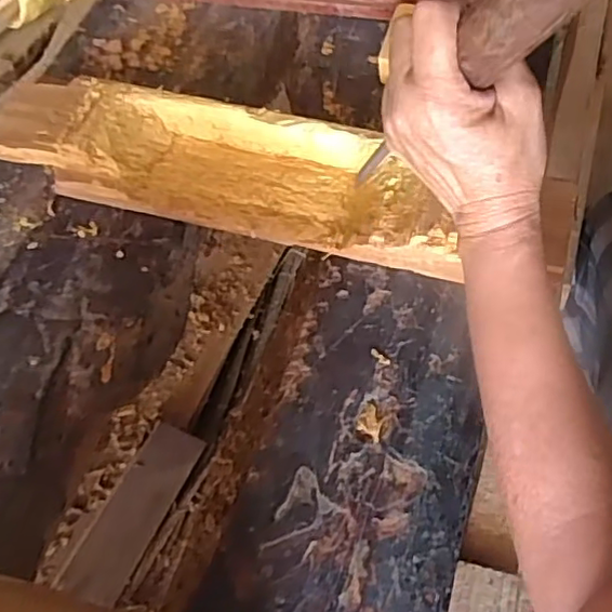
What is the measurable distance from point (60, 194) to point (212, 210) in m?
0.114

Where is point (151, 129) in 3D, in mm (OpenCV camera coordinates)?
(-104, -130, 496)

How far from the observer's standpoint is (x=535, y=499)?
0.961ft

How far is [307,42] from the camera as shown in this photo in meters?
0.539

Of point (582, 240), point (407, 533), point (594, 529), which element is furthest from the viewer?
point (582, 240)

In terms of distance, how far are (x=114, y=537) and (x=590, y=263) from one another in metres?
0.624

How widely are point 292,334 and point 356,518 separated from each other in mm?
125

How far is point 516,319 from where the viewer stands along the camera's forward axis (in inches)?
12.08

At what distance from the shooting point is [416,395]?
16.00 inches

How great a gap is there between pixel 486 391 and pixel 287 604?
160 mm

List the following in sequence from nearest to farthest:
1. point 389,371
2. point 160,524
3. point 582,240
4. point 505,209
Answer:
1. point 505,209
2. point 389,371
3. point 582,240
4. point 160,524

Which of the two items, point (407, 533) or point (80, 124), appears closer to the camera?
point (407, 533)

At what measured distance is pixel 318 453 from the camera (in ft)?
1.320

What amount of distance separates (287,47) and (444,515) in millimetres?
432

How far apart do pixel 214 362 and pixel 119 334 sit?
506 mm

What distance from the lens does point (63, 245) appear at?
495 millimetres

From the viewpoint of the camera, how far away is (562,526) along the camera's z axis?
0.935 feet

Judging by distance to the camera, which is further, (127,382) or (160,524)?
(160,524)

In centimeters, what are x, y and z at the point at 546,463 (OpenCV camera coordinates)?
(11.3, 7.3, 29.3)

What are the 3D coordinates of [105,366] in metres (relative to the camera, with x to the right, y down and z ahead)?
(-0.120, 0.035, 0.466)

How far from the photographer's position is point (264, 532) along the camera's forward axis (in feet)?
1.289

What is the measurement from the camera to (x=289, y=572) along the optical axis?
0.383 meters

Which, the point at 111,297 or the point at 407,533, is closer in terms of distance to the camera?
the point at 407,533
